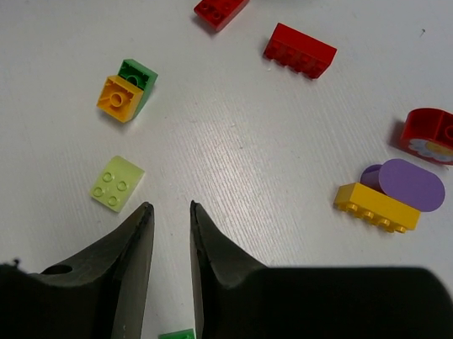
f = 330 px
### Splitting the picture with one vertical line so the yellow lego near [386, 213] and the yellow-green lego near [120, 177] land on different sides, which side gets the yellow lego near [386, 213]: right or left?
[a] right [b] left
a

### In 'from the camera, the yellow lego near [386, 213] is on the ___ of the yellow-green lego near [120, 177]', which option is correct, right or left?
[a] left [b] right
b

